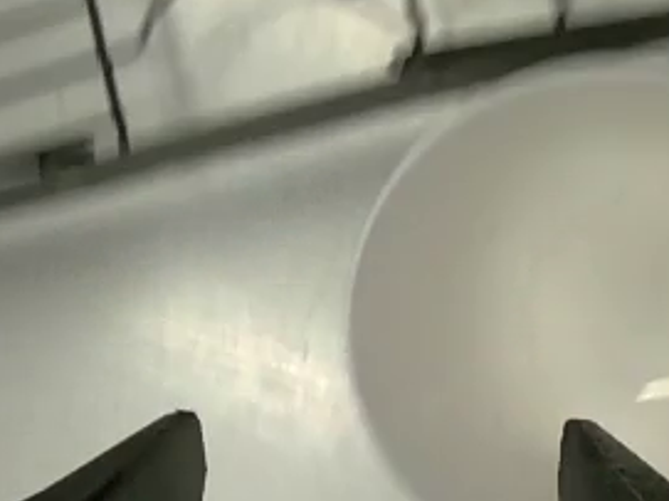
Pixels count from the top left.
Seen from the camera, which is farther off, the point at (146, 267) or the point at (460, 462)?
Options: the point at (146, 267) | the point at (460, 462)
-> the point at (146, 267)
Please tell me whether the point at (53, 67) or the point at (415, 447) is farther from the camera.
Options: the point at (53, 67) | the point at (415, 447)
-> the point at (53, 67)
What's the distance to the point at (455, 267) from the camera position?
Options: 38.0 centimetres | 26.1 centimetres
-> 26.1 centimetres
